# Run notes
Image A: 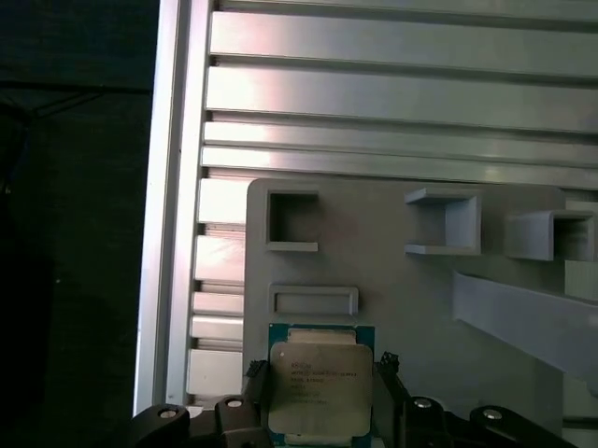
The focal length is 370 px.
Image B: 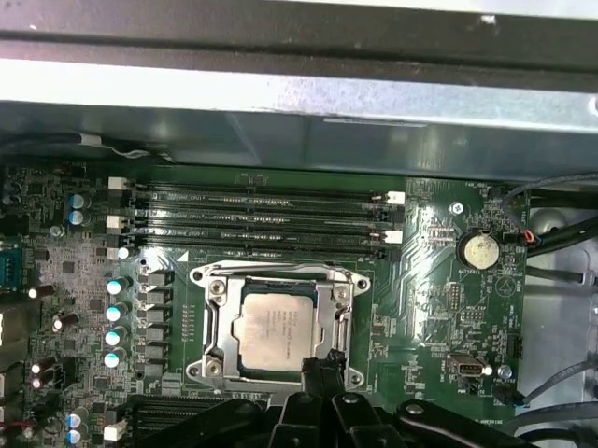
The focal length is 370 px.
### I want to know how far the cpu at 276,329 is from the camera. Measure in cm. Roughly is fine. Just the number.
21

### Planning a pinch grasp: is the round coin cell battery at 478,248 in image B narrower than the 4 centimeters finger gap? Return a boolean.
True

